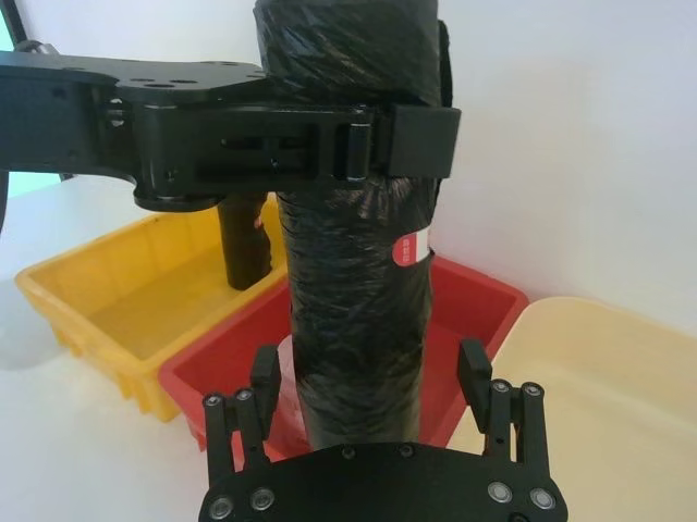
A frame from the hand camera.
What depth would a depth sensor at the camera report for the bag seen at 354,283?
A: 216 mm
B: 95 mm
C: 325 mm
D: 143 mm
D
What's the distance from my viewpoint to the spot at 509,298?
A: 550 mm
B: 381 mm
B
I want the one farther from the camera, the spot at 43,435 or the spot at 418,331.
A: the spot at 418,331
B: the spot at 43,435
B
